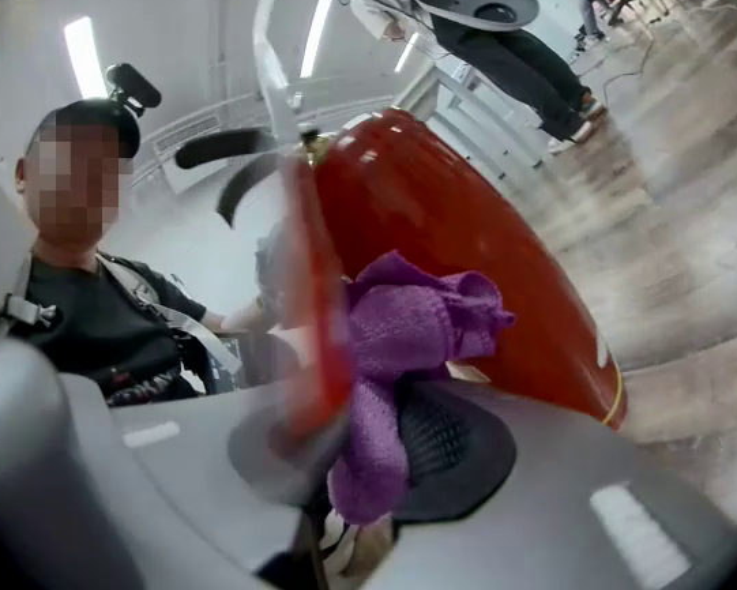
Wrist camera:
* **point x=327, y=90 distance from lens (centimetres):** 283
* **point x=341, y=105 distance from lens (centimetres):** 293
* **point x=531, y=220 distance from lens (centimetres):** 56
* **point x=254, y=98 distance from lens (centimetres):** 200
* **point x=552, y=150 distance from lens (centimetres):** 61
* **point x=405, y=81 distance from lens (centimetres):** 332
